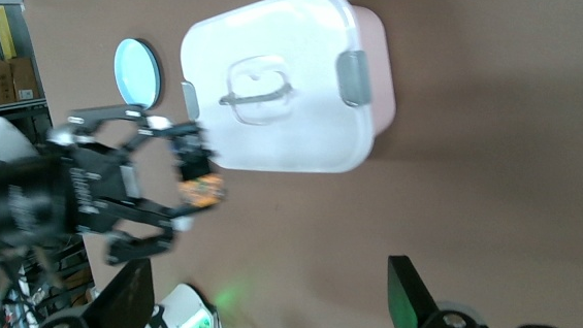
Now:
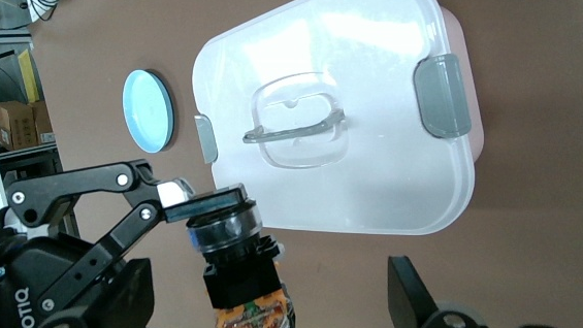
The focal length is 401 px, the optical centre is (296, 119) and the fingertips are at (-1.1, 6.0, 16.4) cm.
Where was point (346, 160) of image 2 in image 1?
[291, 119]
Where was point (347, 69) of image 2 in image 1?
[294, 55]
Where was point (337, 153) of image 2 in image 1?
[286, 114]
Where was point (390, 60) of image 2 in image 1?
[322, 51]
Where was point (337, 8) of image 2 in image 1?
[289, 11]
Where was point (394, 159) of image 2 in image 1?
[322, 119]
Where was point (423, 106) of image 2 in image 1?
[341, 84]
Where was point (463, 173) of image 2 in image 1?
[365, 130]
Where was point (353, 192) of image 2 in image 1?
[294, 142]
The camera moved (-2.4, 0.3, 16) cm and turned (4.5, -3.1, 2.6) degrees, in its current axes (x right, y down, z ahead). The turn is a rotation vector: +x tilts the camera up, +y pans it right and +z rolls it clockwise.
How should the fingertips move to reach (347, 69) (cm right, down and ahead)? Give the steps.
Match in image 1: (294, 55)
Lens distortion: small
With the camera's turn undone = (294, 55) rotated by (-4.5, 3.1, -2.6) degrees = (313, 87)
Shift in x = 313 - 347 = -34 px
Pixels from centre = 313 - 296 = 17 px
Depth = (focal length * move right - pixels from centre * move ahead) / shift = (401 * (-2.4) - 17 * 16) / (-34) = (-962.4 - 272) / (-34) = -1234.4 / (-34) = 36.3 cm
Right of the camera = (x - centre x) * depth / focal length = (347 - 296) * 36.3 / 401 = 4.6 cm
Down from the camera = (y - centre y) * depth / focal length = (69 - 119) * 36.3 / 401 = -4.5 cm
From the fingertips = (right, down, depth) - fingertips = (4.6, -4.5, 36.3) - (-1.1, 6.0, 16.4) = (5.7, -10.5, 19.9) cm
Would closing now pinch that exact spot? no
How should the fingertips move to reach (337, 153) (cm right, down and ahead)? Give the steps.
Match in image 1: (286, 114)
Lens distortion: small
With the camera's turn undone = (286, 114) rotated by (-4.5, 3.1, -2.6) degrees = (308, 145)
Shift in x = 308 - 337 = -29 px
Pixels from centre = 308 - 296 = 12 px
Depth = (focal length * move right - pixels from centre * move ahead) / shift = (401 * (-2.4) - 12 * 16) / (-29) = (-962.4 - 192) / (-29) = -1154.4 / (-29) = 39.8 cm
Right of the camera = (x - centre x) * depth / focal length = (337 - 296) * 39.8 / 401 = 4.1 cm
Down from the camera = (y - centre y) * depth / focal length = (153 - 119) * 39.8 / 401 = 3.4 cm
From the fingertips = (right, down, depth) - fingertips = (4.1, 3.4, 39.8) - (-1.1, 6.0, 16.4) = (5.2, -2.6, 23.4) cm
Would closing now pinch that exact spot? no
